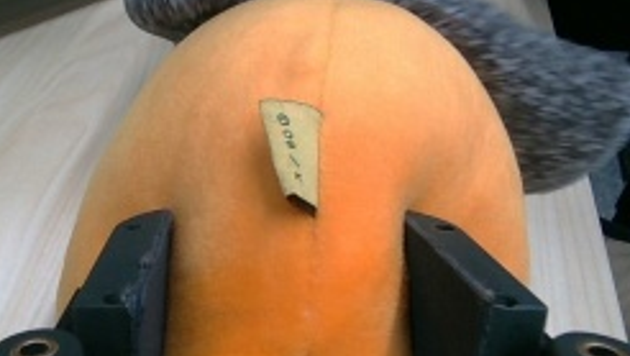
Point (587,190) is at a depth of 272 mm.
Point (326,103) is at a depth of 94 mm.
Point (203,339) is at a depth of 84 mm.
